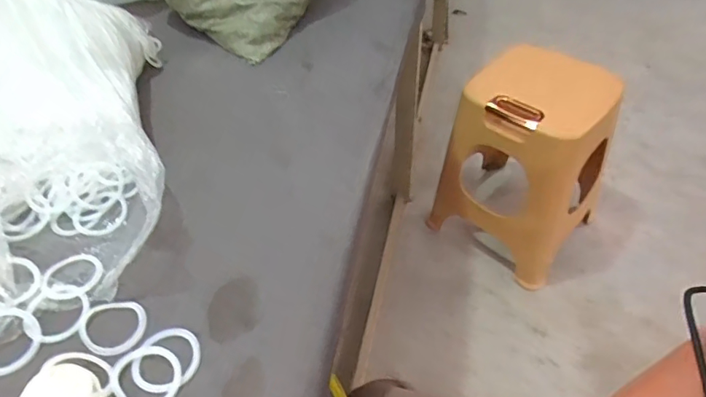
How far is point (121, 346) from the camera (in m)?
0.460
